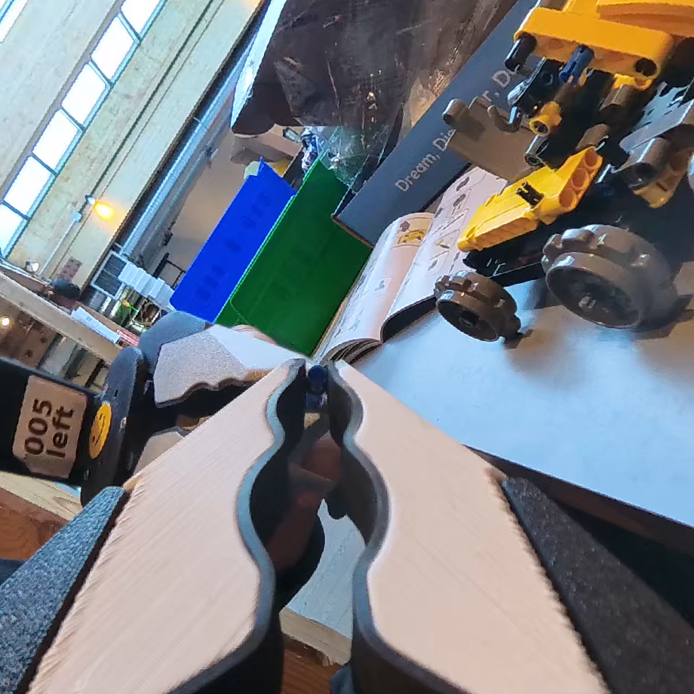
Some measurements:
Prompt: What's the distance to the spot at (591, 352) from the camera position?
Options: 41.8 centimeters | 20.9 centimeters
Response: 20.9 centimeters

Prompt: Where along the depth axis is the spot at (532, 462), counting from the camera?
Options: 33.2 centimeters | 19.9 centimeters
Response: 19.9 centimeters

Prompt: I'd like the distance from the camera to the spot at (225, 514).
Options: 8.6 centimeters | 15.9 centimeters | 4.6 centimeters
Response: 8.6 centimeters

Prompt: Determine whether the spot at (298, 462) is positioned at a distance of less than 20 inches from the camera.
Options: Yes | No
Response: Yes

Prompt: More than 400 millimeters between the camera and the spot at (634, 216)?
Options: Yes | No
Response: No

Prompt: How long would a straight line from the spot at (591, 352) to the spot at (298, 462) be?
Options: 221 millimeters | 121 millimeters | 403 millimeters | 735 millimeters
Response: 121 millimeters

